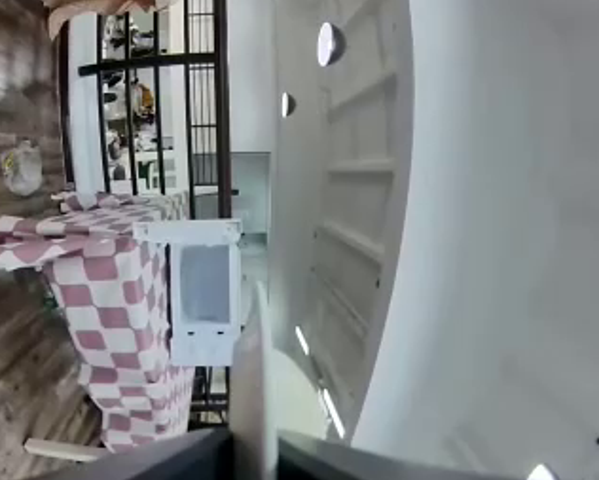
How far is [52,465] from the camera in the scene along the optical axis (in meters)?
0.846

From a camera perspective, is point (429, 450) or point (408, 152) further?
point (429, 450)

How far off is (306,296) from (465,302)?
465.4cm

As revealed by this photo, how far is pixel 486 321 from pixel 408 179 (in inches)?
64.44

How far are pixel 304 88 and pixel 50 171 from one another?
5330 mm

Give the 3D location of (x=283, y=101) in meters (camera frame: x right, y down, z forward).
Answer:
(-0.240, -2.767, 5.601)

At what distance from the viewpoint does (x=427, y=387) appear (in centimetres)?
261.9

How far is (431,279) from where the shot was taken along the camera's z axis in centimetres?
225.5

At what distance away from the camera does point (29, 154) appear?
102.2 cm

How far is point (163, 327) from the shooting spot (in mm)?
847

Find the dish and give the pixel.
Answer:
(253, 372)

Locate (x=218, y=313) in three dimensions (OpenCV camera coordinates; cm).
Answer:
(-28.3, 26.3, 96.6)

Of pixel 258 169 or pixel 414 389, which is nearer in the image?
pixel 414 389

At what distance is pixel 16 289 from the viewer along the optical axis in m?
0.893

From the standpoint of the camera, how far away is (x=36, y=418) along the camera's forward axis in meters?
0.853

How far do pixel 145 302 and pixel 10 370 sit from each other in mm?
925

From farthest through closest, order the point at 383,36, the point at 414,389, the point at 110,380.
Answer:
the point at 383,36 → the point at 414,389 → the point at 110,380

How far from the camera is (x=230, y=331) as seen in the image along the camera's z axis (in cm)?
95.6
